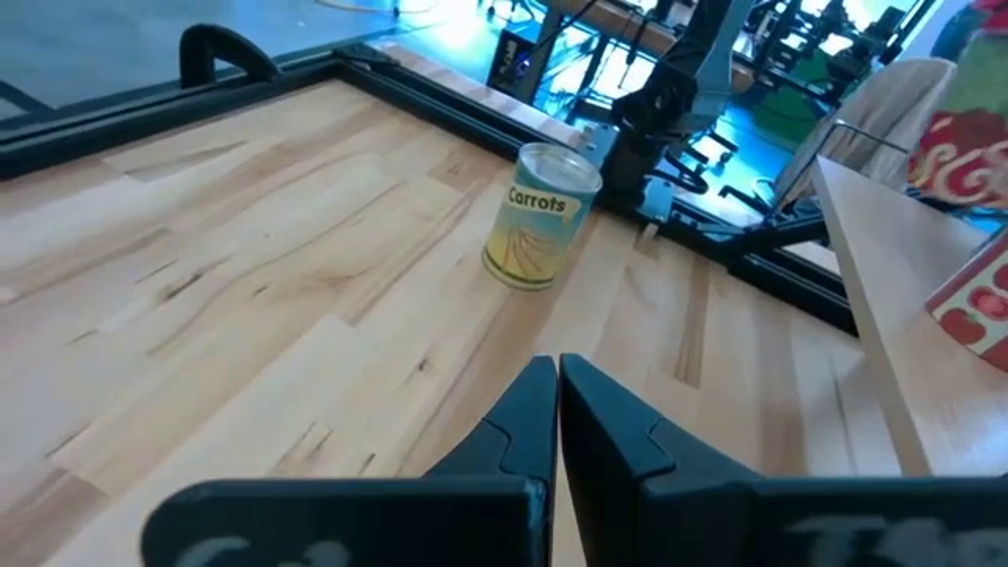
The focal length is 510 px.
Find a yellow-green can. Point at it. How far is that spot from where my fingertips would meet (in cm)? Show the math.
Where the fingertips would meet: pixel (556, 378), depth ≈ 11.0 cm
Yellow-green can: pixel (555, 188), depth ≈ 36.9 cm
Forward = object depth - fingertip depth = 36.9 - 11.0 = 25.9 cm
Right of the fingertips ≈ 2.3 cm
Down from the fingertips ≈ -9.2 cm
Distance = √(forward² + right² + down²) = √(25.9² + 2.3² + (-9.2)²) = 27.6 cm
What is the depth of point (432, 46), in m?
3.19
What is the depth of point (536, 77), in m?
1.87
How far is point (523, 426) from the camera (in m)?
0.07
